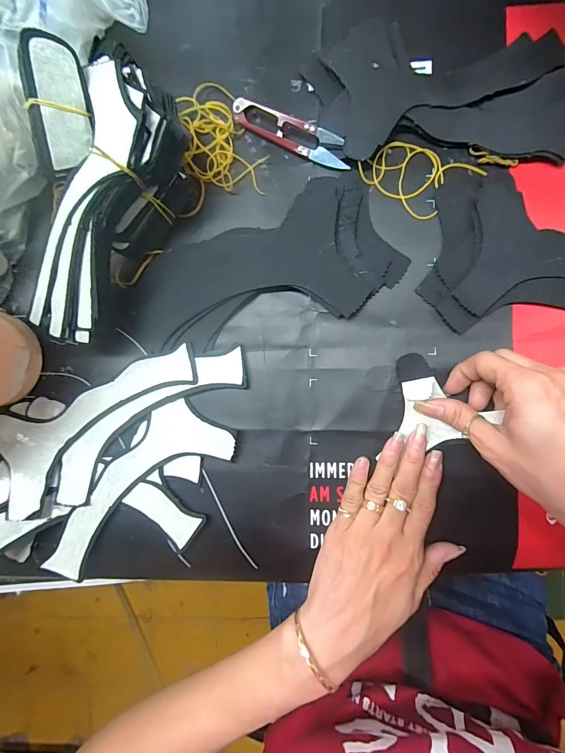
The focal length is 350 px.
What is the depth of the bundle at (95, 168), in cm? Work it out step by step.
Opposite edges: (63, 41), (75, 345)
Real span ≈ 22.0 cm
Apparent span = √((75 - 63)² + (345 - 41)²) = 304 px
Depth = focal length × real span / apparent span = 350 × 22.0 / 304 = 25.3 cm
